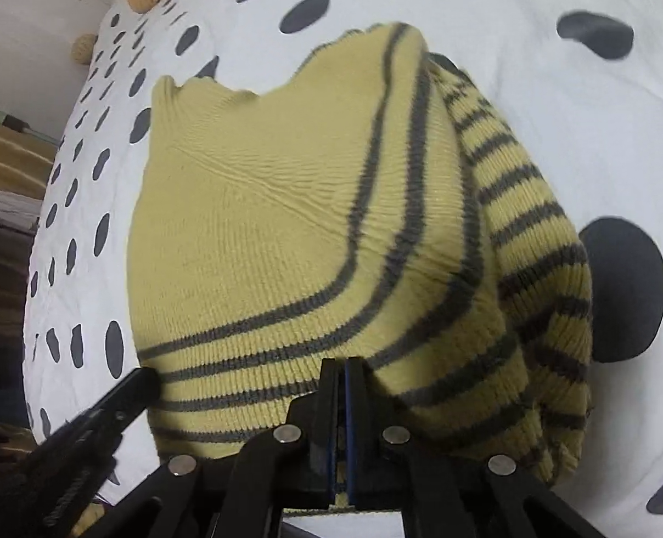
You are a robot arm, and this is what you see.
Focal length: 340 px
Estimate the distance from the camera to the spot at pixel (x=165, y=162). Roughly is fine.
It's 20 cm away.
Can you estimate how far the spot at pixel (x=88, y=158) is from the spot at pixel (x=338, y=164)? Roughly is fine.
They're about 62 cm apart.
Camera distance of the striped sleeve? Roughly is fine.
Around 10 cm.
